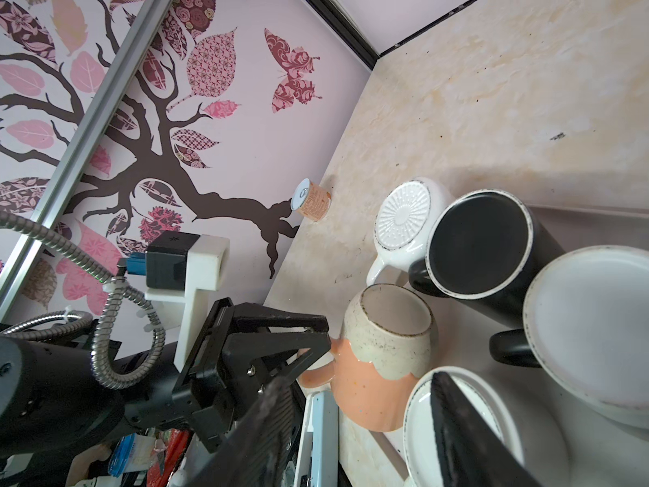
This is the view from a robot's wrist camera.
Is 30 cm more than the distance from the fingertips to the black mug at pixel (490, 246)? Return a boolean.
true
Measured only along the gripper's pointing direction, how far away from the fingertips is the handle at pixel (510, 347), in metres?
0.069 m
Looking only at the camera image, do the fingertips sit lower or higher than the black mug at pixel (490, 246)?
lower
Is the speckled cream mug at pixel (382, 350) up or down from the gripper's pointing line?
down
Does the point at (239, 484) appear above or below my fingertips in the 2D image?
below
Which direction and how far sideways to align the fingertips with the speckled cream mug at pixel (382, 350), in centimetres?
right by 2.1 cm
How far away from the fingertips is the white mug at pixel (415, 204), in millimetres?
200 mm
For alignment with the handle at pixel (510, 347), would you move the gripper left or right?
right
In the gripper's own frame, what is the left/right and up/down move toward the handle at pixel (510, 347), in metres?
right by 0.104 m / down by 0.060 m
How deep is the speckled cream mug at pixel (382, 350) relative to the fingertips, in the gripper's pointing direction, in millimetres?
91 mm
